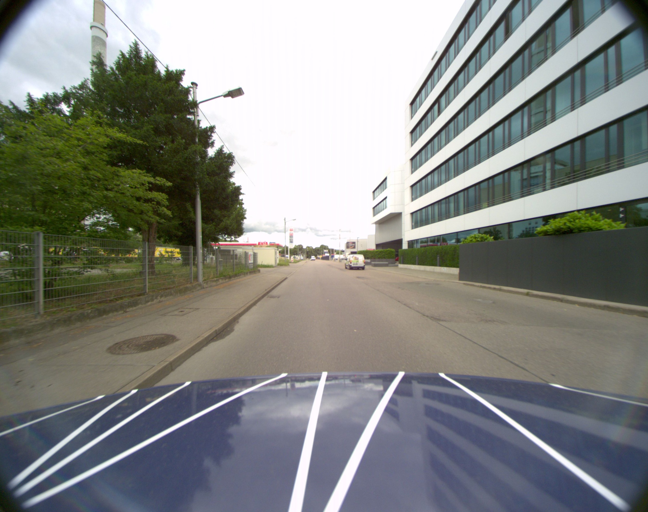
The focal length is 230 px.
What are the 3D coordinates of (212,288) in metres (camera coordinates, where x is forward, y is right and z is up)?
(10.44, -5.16, -1.39)

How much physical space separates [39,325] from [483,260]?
13.8 meters

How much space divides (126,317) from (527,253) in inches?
496

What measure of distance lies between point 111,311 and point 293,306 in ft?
15.3

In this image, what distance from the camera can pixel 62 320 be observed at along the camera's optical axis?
449 centimetres

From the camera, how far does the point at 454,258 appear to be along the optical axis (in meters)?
17.3

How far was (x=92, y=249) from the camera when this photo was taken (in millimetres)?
5467

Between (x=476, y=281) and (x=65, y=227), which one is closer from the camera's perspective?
(x=65, y=227)

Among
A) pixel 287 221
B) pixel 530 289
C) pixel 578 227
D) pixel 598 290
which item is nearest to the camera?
pixel 598 290

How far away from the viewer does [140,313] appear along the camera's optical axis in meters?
6.17

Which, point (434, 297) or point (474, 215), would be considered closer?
point (434, 297)

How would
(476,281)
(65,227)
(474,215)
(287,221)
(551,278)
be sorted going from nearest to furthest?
(65,227)
(551,278)
(476,281)
(474,215)
(287,221)

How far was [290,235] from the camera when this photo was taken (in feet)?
223

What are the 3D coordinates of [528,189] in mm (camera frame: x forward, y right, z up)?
(13833, 12354, 4207)

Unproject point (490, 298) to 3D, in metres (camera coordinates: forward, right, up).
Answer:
(7.99, 5.81, -1.41)

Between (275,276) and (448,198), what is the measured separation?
18105mm

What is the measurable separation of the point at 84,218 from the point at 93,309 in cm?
215

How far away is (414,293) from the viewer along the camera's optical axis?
31.1 ft

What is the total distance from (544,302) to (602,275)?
1457 millimetres

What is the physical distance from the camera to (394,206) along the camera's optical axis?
1450 inches

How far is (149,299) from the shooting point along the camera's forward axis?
21.7 ft

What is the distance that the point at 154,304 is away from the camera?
6693 millimetres

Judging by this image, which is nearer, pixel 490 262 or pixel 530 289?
pixel 530 289
